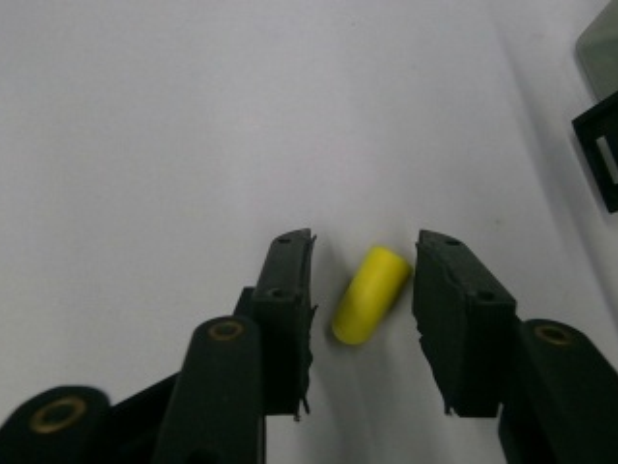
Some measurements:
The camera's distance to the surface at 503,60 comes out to 0.121m.
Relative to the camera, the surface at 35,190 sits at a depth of 0.122m.
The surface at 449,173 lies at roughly 0.116m from the camera.
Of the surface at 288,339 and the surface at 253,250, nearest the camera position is the surface at 288,339.
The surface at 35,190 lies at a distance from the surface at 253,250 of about 0.066m.
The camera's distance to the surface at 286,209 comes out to 0.116m.
